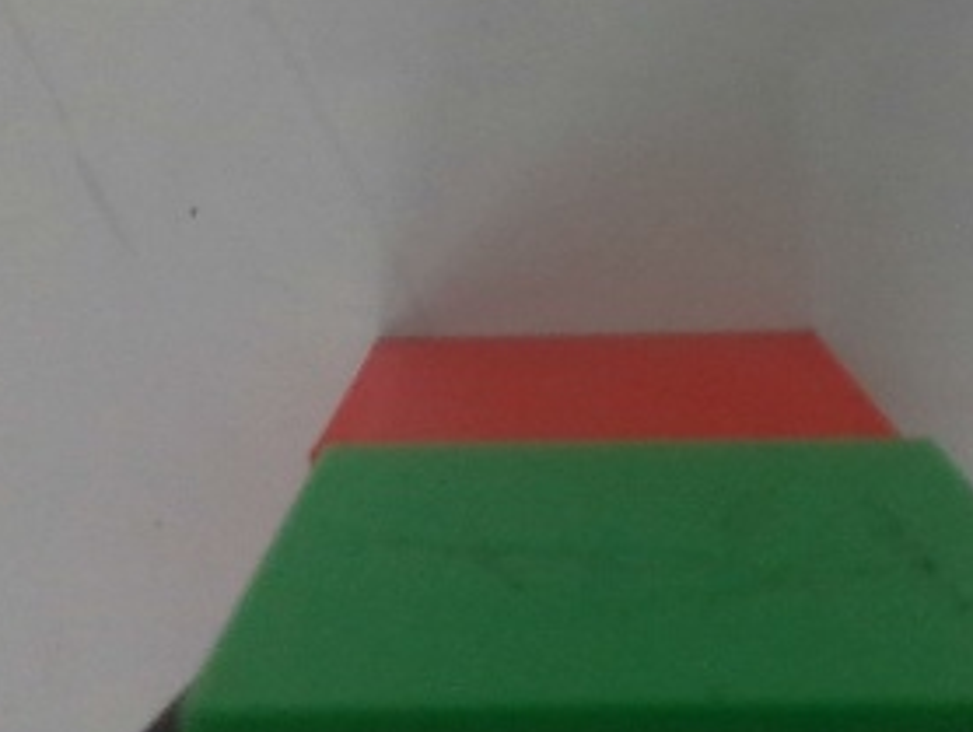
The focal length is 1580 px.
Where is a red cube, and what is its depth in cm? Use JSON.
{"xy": [600, 380], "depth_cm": 16.4}
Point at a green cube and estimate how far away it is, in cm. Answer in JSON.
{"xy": [663, 702], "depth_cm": 9.2}
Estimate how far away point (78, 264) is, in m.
0.17
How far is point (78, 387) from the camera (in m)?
0.17
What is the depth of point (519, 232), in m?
0.17
